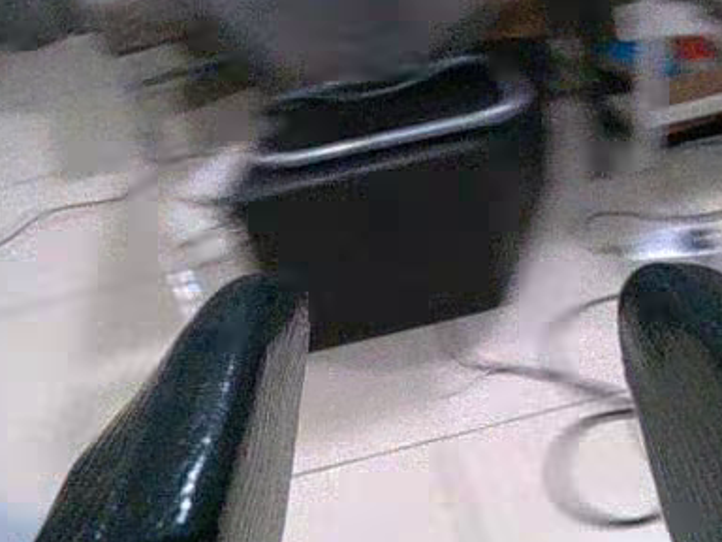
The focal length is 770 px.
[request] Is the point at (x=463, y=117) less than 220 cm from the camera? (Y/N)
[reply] Y
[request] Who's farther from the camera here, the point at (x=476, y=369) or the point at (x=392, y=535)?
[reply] point at (x=476, y=369)
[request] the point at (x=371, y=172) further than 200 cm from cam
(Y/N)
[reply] N
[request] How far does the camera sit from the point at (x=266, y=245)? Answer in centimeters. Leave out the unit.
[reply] 110.4
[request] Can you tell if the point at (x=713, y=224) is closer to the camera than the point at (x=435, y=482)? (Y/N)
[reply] N
